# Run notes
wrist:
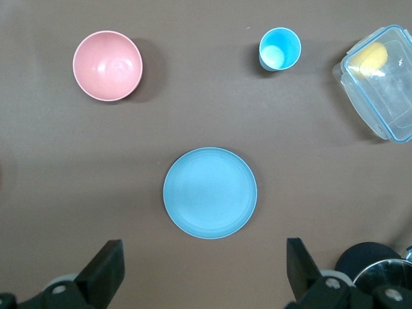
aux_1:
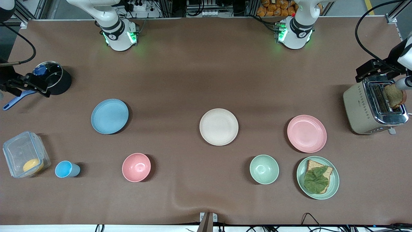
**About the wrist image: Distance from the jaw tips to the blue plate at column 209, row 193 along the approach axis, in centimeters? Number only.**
43.5

